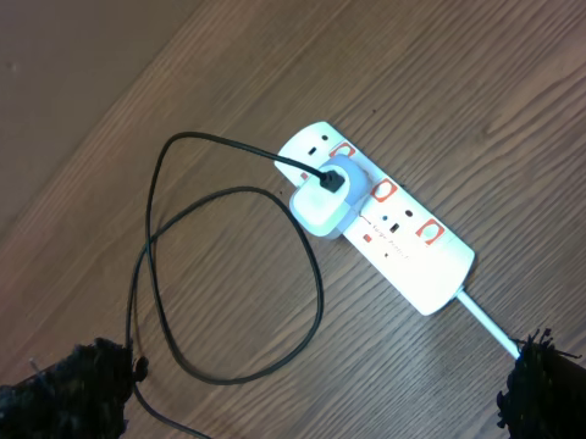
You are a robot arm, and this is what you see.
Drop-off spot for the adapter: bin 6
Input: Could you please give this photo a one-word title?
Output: Charging
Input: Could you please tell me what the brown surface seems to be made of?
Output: Wood or wood-effect laminate
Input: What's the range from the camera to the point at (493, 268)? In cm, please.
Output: roughly 31 cm
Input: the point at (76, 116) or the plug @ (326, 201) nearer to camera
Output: the plug @ (326, 201)
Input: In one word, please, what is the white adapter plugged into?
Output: Strip
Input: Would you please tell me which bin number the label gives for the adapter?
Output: The label gives bin 6 for the adapter.
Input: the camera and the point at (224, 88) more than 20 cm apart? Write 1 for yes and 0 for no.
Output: 1
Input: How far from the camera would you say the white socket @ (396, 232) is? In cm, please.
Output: roughly 33 cm
